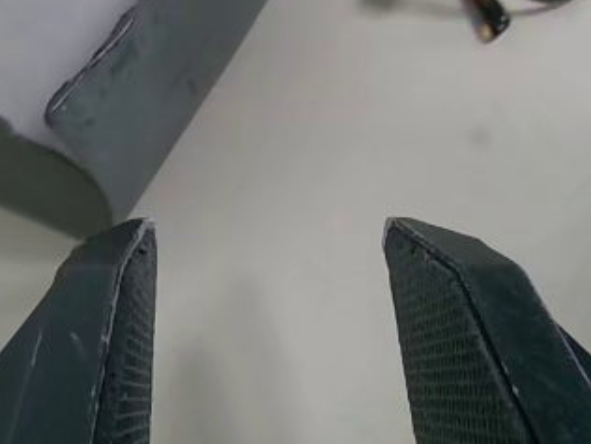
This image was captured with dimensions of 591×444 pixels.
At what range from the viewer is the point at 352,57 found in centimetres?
17.0

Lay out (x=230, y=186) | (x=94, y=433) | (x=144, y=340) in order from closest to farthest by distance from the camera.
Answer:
(x=94, y=433)
(x=144, y=340)
(x=230, y=186)

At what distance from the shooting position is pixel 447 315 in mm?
83

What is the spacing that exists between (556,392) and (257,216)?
8.3cm

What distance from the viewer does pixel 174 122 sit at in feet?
0.473

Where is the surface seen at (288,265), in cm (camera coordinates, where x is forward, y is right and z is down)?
(13.8, -0.2, 0.8)

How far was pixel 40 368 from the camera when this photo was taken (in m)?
0.067

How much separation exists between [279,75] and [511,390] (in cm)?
11.0

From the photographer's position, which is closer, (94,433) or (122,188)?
(94,433)

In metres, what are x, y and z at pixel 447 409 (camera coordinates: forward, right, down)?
(0.083, 0.016, 0.020)

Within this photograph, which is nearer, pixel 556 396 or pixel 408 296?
pixel 556 396

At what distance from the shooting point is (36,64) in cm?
16.0

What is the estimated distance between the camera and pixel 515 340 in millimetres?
73

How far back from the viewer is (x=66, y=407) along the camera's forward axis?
63 mm

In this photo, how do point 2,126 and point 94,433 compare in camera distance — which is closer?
point 94,433

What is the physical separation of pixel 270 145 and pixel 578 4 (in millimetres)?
85

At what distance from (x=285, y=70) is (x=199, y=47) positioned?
0.026 meters

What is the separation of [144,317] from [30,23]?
0.096 metres

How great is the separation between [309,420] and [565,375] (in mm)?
58

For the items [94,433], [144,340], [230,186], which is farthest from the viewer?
[230,186]

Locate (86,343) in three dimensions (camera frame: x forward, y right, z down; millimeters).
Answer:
(70, -20, 12)

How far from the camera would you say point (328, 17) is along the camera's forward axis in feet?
0.578

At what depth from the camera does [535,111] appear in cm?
16.4
